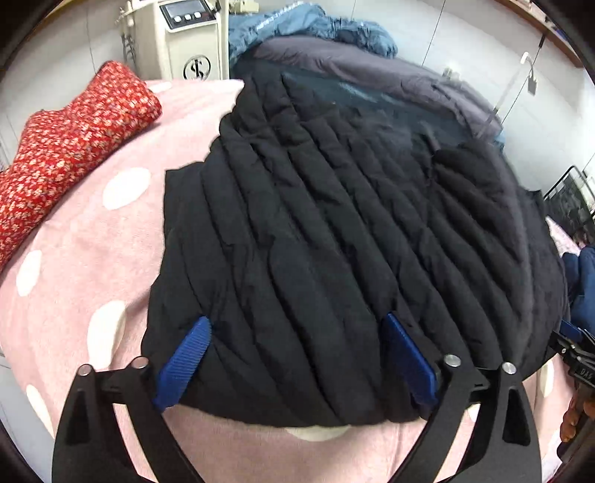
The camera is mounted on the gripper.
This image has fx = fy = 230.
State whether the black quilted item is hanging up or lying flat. Lying flat
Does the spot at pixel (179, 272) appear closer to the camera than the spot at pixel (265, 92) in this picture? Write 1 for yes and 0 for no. 1
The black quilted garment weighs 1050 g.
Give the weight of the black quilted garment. 1050 g
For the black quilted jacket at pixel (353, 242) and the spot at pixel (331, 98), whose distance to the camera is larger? spot at pixel (331, 98)
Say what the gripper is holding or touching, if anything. Nothing clearly held; its fingers are over the dark quilted item
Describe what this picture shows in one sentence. A black quilted garment lies spread on a pink surface with white spots, with gripper fingers with blue pads in front, a red patterned cushion to the left and other clothing behind.
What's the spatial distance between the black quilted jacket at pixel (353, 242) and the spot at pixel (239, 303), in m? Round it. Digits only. 0.07
